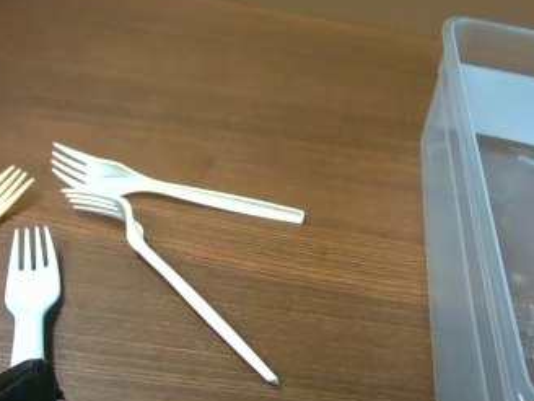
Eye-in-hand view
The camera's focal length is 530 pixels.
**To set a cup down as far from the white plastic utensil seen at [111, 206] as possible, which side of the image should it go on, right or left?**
Right

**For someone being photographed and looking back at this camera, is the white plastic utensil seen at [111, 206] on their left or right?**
Right

